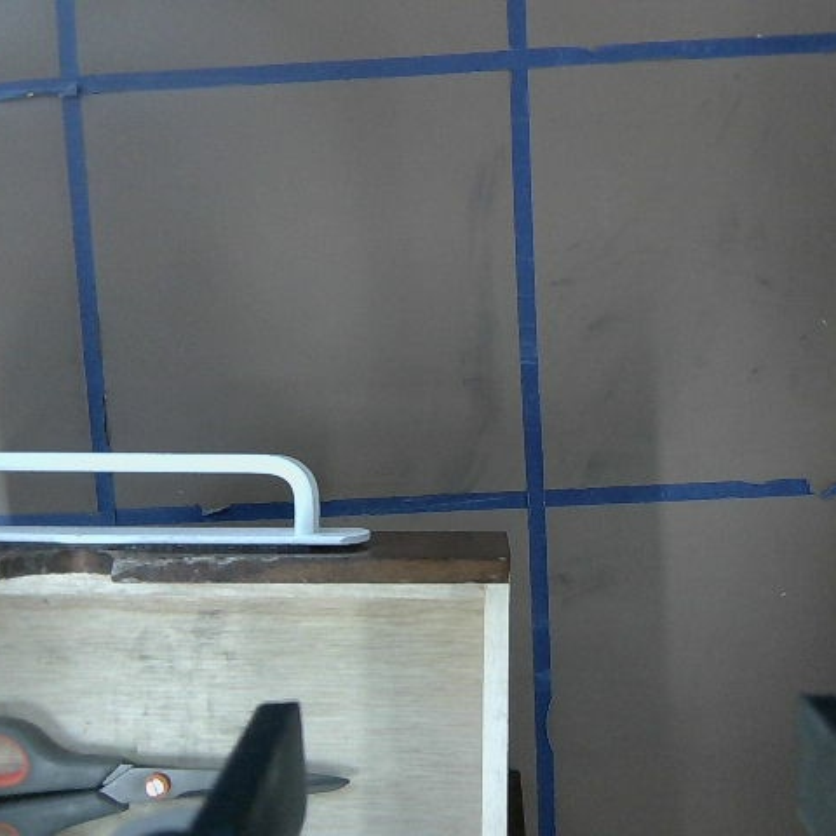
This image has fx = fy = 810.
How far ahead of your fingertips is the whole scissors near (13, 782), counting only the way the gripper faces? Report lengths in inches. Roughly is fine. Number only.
7
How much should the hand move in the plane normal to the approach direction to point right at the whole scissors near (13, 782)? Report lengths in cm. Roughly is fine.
left: 21, then down: 11
